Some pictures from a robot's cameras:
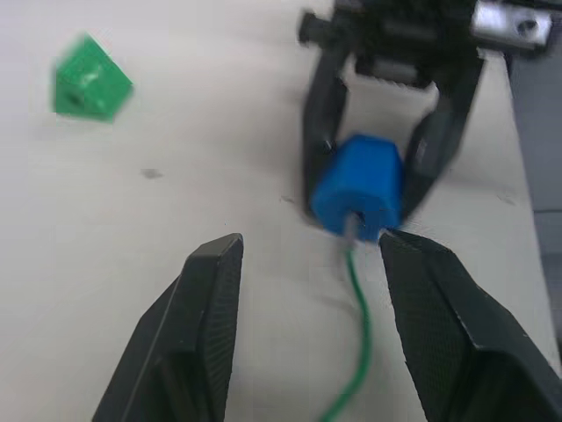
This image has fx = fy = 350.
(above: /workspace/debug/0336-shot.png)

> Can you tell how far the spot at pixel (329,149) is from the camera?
Estimated at 13.3 cm.
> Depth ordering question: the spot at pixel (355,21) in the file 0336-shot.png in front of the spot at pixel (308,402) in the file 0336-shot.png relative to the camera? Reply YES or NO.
NO.
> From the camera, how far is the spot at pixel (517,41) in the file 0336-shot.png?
Estimated at 11.0 cm.
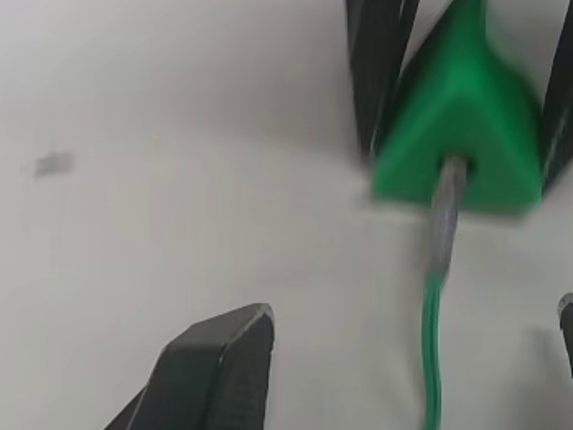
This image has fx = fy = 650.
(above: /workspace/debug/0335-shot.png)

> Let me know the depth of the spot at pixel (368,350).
10.1 cm from the camera.
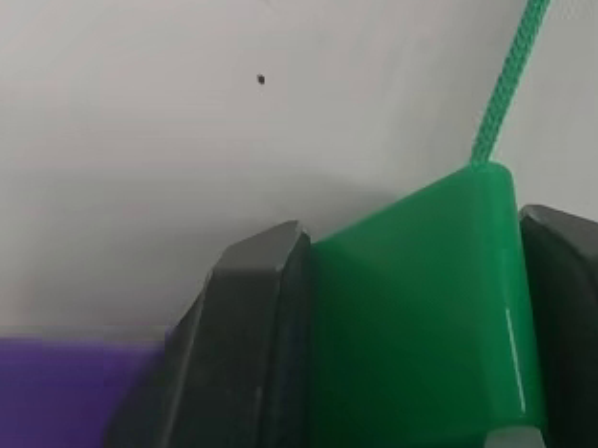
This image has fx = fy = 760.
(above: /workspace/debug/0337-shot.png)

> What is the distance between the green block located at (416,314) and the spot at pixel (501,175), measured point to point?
Roughly 1.8 cm.
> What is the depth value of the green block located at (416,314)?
8.1 cm, roughly.
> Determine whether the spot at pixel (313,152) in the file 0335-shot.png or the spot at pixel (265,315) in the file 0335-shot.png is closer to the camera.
It's the spot at pixel (265,315) in the file 0335-shot.png.
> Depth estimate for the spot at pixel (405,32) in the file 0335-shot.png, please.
That's 11.0 cm.
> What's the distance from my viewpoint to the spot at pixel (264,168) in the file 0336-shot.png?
I'd estimate 15.7 cm.
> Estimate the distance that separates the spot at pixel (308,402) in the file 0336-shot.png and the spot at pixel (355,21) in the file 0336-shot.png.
It's about 13.5 cm.
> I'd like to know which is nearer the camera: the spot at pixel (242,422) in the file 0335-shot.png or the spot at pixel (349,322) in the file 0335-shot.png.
The spot at pixel (242,422) in the file 0335-shot.png is closer to the camera.
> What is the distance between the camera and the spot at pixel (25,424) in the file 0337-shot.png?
It's about 9.0 cm away.
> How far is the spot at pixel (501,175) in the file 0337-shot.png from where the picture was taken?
Its depth is about 8.2 cm.
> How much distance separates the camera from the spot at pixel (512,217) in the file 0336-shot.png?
About 14.3 cm from the camera.
